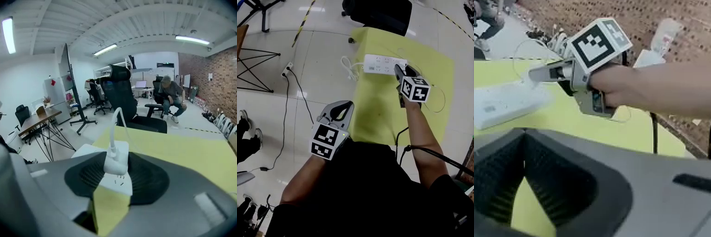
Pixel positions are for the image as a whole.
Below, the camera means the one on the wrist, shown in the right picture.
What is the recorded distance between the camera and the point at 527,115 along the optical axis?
0.370m

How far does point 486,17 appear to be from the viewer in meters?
1.460

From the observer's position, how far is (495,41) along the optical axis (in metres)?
2.122

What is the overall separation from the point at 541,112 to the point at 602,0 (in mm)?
3023

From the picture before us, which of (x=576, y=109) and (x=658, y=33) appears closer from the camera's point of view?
(x=576, y=109)

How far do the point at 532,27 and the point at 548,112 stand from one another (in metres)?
4.064

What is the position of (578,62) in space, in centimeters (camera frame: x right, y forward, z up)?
(-1.9, 26.7, 8.8)

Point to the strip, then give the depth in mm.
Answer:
[500,102], 305 mm

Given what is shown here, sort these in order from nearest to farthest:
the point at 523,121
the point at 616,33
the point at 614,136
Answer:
the point at 616,33 → the point at 523,121 → the point at 614,136

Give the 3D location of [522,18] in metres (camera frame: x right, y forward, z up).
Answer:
(-1.767, 3.666, 2.649)

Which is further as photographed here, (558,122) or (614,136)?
(614,136)

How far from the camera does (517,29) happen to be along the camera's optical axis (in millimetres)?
3102

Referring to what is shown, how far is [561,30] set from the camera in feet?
10.663

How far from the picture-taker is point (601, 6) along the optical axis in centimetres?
266.2

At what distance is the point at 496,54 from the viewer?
186.0 cm

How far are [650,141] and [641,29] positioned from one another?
2426mm

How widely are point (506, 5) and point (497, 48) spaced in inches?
129.59

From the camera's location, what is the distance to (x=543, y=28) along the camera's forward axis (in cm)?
350.0
